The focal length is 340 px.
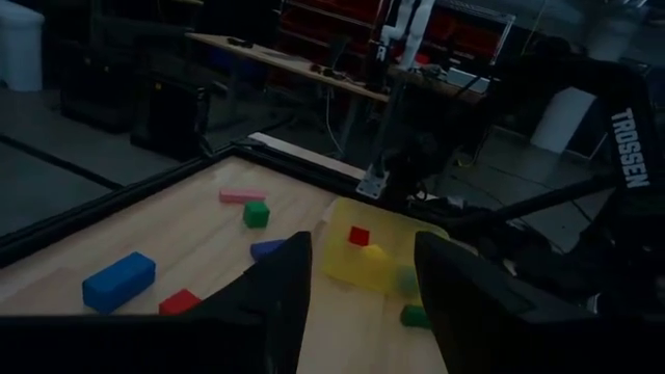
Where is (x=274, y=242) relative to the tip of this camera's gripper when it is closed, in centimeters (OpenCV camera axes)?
(-9.5, 5.5, 36.8)

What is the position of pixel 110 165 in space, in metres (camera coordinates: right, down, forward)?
(-1.447, -0.157, 2.151)

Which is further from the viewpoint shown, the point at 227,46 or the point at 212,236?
the point at 227,46

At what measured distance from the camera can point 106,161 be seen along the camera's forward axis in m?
2.174

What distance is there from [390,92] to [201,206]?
2.276m

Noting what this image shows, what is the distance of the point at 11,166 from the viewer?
188.4 centimetres

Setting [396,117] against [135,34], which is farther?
[135,34]

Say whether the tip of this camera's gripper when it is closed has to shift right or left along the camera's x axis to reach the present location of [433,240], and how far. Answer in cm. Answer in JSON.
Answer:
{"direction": "right", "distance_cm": 1.9}

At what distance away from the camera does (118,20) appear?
2.928 m

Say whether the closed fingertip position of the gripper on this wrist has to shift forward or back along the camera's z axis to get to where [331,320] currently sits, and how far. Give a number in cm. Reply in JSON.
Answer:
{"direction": "forward", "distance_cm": 29.1}

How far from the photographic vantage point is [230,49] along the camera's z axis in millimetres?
2771

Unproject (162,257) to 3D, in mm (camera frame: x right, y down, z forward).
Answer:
(-216, 84, 419)

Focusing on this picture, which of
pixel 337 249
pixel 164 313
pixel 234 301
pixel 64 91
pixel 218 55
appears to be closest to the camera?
pixel 234 301

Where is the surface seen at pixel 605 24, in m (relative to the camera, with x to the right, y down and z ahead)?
(3.080, -1.889, 3.794)

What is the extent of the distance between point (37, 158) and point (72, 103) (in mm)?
743

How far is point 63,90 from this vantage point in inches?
99.50

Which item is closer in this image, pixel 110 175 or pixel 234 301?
pixel 234 301

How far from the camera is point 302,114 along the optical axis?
11.618 ft

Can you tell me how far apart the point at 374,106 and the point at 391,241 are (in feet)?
8.997

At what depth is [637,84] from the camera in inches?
14.87

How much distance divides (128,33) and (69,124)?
3.554 ft

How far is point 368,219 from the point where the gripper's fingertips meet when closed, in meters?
0.447

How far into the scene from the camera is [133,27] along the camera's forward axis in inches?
120.38

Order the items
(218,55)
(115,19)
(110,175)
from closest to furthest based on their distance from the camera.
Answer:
(110,175) < (115,19) < (218,55)

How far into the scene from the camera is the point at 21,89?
2.727 meters

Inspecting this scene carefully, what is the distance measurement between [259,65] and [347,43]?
0.950m

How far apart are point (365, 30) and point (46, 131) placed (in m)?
2.837
